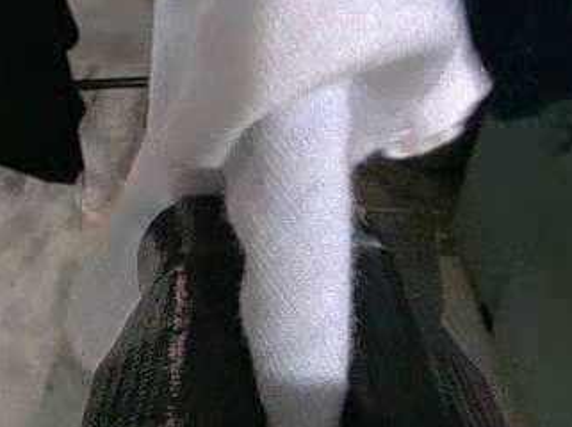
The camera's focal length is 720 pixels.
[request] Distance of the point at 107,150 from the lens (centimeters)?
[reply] 105.0 cm
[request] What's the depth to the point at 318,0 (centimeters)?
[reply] 6.2 cm
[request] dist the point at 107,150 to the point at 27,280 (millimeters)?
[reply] 251 mm
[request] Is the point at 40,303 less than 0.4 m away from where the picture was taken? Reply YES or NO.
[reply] NO
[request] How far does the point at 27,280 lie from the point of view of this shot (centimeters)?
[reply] 88.5 cm
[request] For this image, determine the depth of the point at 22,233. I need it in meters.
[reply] 0.930 m
